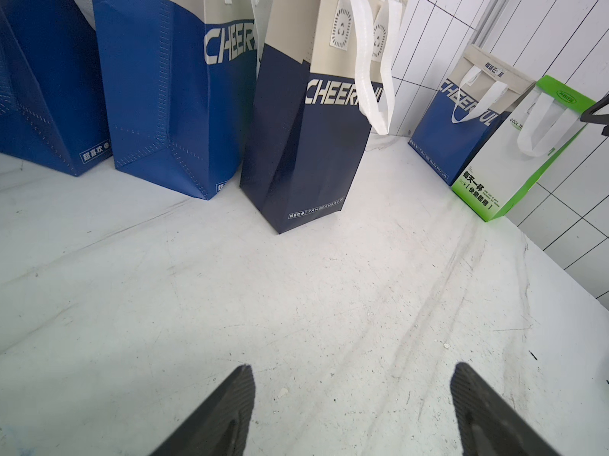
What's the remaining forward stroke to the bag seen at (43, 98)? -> 19.8 cm
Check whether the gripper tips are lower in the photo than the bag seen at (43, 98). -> yes
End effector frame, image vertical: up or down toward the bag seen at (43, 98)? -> up
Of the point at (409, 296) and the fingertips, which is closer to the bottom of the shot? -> the fingertips
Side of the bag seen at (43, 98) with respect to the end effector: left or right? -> left
